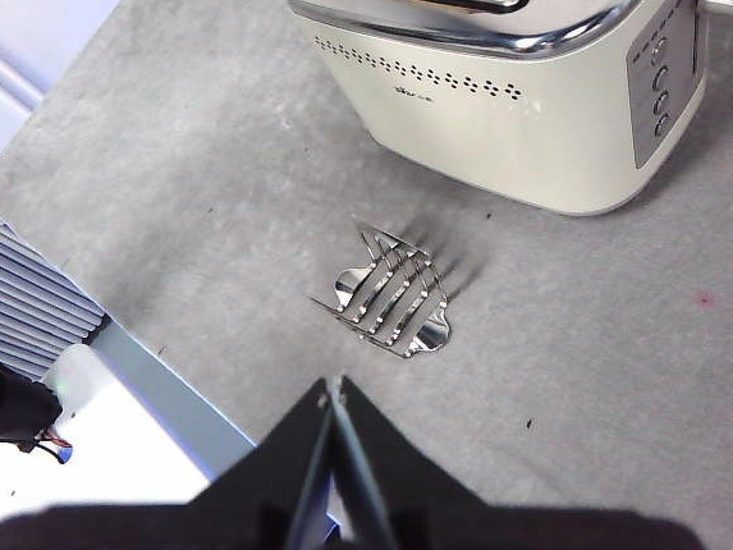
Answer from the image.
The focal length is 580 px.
Q: Left or right of the claw is the toaster? Use a full sentence.
A: Relative to my fingers, the toaster is on my right.
Q: Would moving the gripper 0.5 metres in its pointing direction leave it still before the toaster?
A: No.
